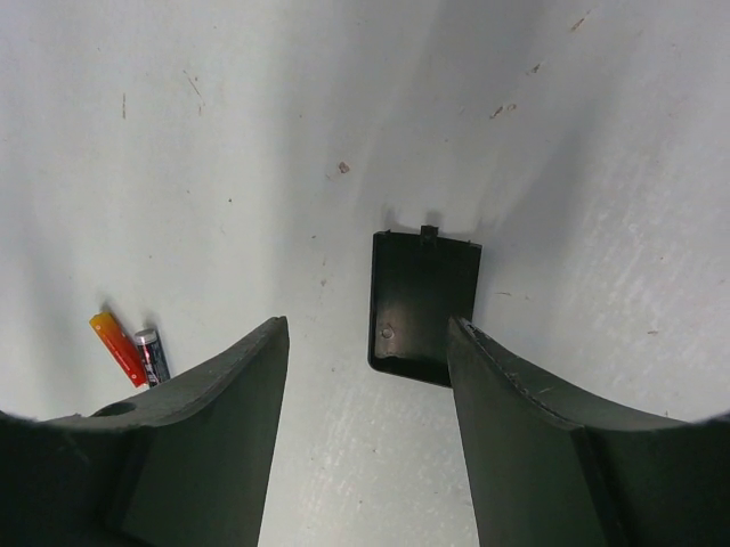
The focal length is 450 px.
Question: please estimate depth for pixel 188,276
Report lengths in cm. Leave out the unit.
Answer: 20.8

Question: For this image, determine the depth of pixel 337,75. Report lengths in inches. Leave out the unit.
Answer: 6.1

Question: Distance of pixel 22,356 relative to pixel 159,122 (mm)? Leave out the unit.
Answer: 193

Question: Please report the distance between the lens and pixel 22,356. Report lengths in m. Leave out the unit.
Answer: 0.274

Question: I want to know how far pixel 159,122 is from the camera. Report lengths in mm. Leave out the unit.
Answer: 187

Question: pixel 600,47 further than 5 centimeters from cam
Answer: Yes.

